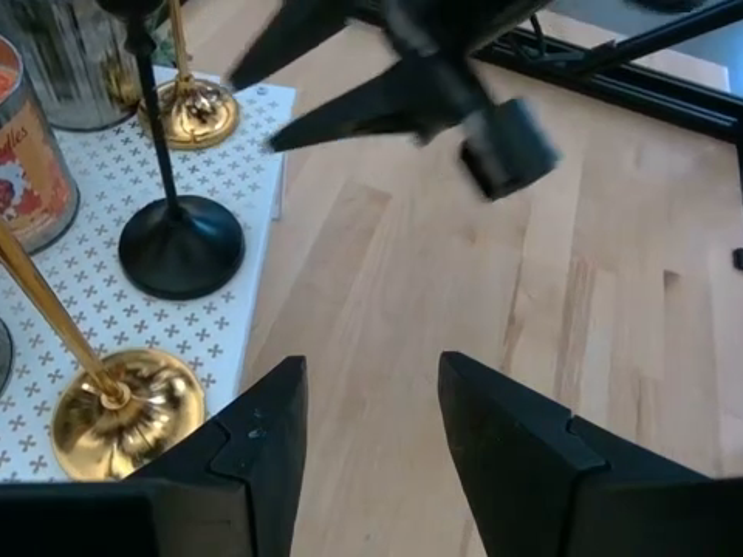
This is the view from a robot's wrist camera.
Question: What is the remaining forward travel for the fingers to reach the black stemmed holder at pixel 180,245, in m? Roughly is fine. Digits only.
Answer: 0.15

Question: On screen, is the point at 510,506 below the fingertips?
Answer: yes

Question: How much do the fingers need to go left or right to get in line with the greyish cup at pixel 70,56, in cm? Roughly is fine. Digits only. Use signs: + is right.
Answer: -15

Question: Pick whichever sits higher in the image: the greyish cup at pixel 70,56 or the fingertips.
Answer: the greyish cup at pixel 70,56

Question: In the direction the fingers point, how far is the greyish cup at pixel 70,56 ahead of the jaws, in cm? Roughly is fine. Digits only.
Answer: 21

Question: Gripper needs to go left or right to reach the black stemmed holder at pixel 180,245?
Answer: left

